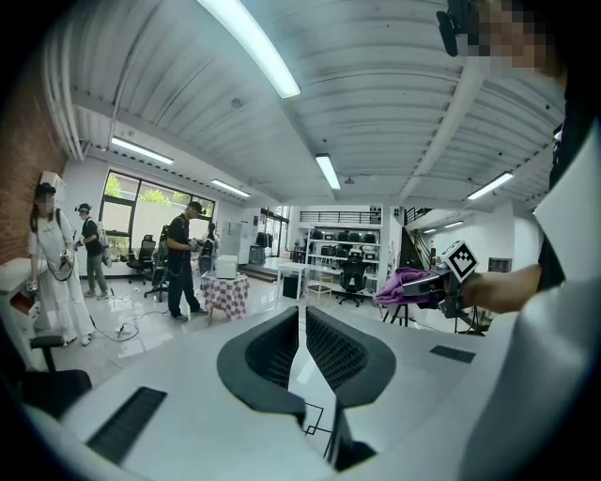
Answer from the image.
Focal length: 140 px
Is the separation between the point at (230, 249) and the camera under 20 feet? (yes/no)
Yes.
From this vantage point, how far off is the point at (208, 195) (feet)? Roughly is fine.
15 feet.
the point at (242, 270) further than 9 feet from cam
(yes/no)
Yes.
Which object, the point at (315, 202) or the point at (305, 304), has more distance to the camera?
The point at (315, 202).
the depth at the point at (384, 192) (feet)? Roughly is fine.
13 feet.
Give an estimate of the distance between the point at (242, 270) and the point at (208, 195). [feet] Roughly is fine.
10 feet.
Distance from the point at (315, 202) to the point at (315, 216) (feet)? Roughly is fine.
7 feet.
